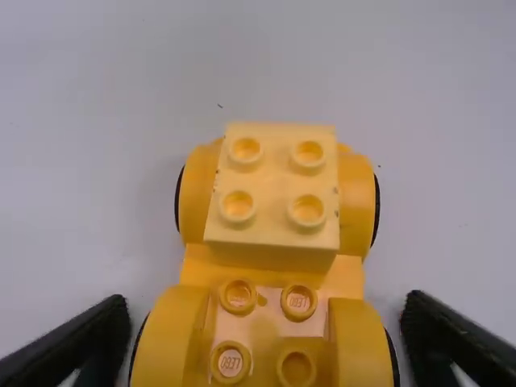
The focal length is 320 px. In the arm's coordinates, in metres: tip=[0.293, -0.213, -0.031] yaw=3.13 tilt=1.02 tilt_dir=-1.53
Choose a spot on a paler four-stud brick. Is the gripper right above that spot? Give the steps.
Paler four-stud brick: pixel (274, 189)
Where the gripper would land: (266, 310)
Offset right in the image ≈ 0.005 m
Offset up in the image ≈ 0.022 m
Image right, in the arm's axes = (cos(yaw), sin(yaw)) = (cos(3.13), sin(3.13)) = (-1.000, 0.012)
Image up, in the arm's axes = (-sin(yaw), cos(yaw)) = (-0.012, -1.000)
Move = offset right × image right + offset up × image up = 0.005 × (-1.000, 0.012) + 0.022 × (-0.012, -1.000) = (-0.005, -0.022) m
Goal = tip + move = (0.293, -0.213) + (-0.005, -0.022) = (0.288, -0.235) m
Distance to move = √((-0.005)² + (-0.022)²) = 0.023 m
Lined up (within 0.02 m)? 0.023 ≥ 0.02, so no
